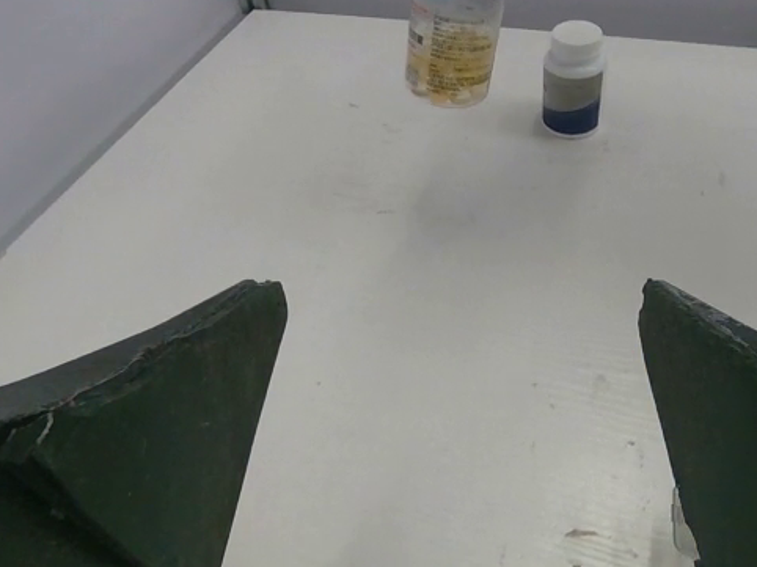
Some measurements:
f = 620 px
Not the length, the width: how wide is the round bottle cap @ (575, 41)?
It's about 3.8 cm across.
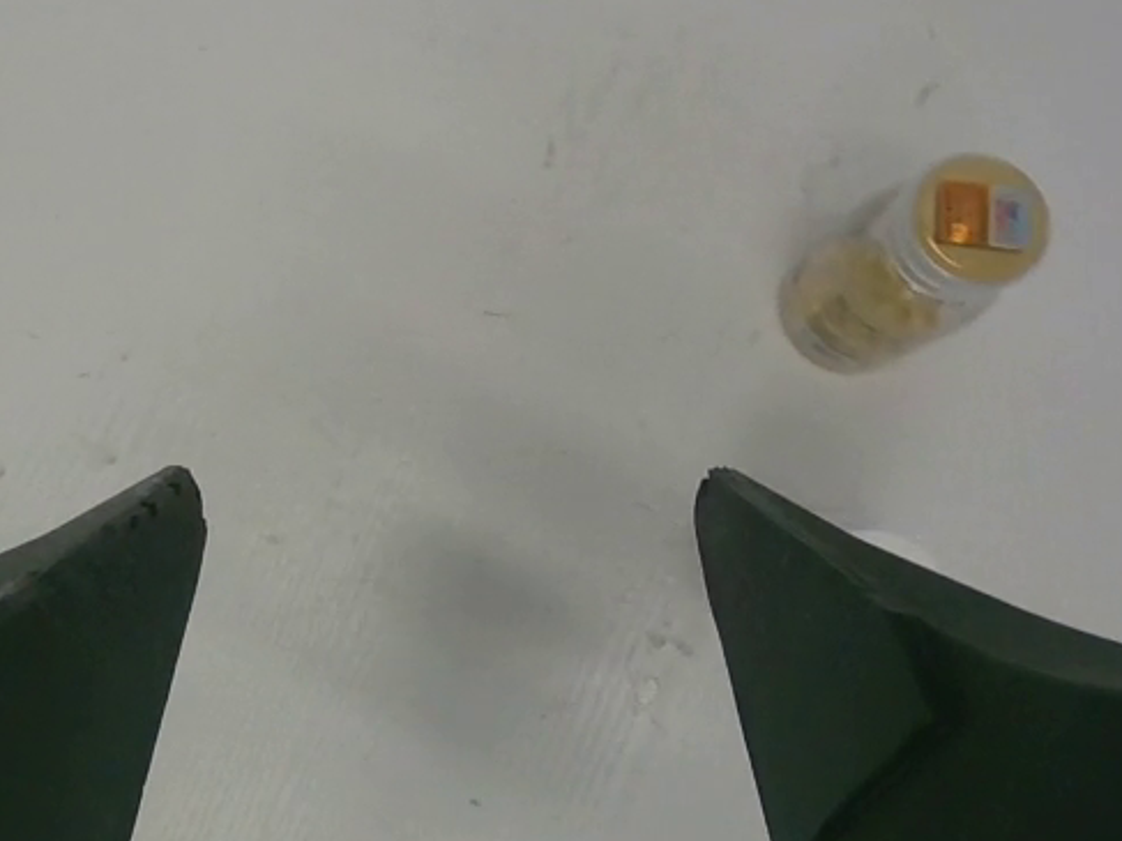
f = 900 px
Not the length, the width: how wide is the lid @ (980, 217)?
It's about 3.7 cm across.
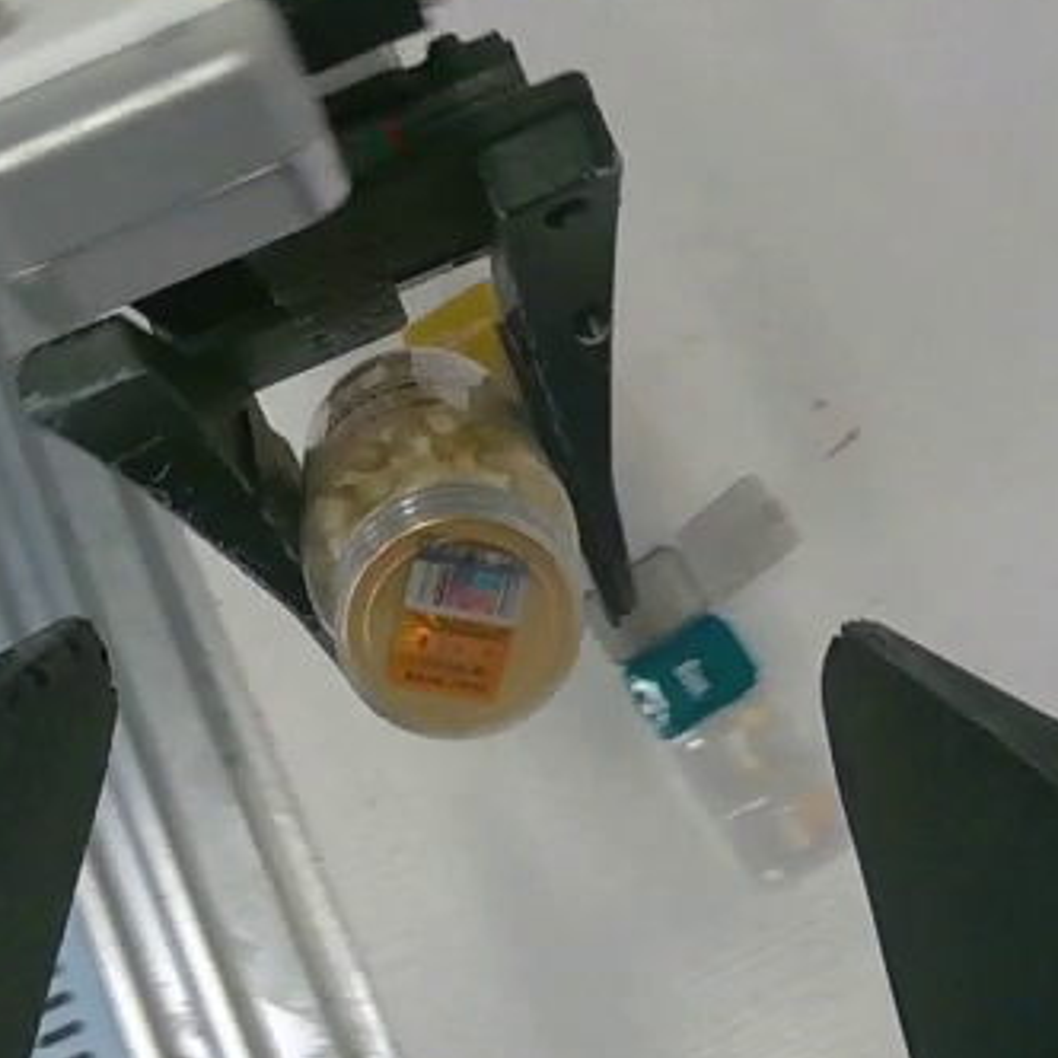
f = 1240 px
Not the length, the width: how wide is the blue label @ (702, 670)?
It's about 4.0 cm across.
